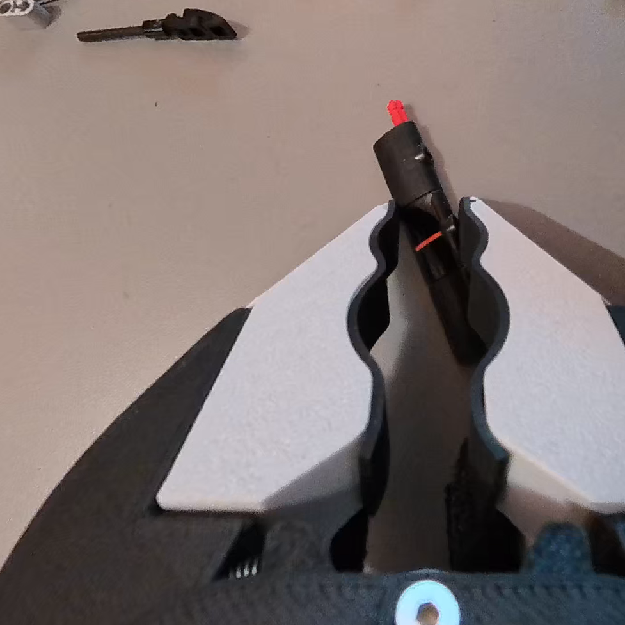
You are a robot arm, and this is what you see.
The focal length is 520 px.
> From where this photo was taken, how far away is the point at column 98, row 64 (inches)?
Roughly 8 in.
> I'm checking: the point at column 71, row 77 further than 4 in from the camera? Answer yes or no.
Yes.
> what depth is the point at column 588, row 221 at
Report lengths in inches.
Roughly 5 in.
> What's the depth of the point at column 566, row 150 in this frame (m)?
Roughly 0.14 m.
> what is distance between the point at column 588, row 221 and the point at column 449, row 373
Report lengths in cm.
Roughly 6 cm.
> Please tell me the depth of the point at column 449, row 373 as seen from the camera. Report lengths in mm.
Roughly 142 mm.
